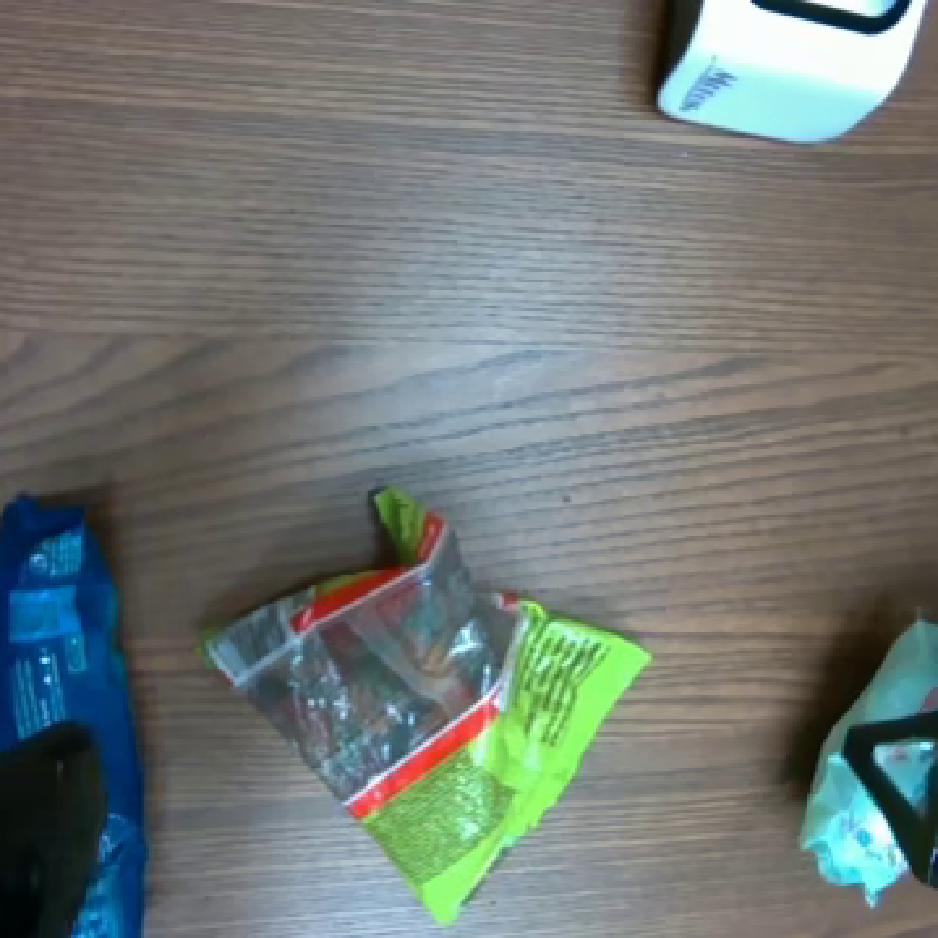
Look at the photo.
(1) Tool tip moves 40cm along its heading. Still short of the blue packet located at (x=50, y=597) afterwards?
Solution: No
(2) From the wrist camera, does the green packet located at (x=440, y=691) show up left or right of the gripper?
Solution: Left
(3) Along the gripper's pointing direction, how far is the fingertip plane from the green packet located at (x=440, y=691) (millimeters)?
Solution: About 184mm
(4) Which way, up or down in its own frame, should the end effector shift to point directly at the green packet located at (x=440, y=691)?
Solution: Down
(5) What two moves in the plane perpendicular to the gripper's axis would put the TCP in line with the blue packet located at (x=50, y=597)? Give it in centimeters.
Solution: Left 16.9cm, down 9.6cm
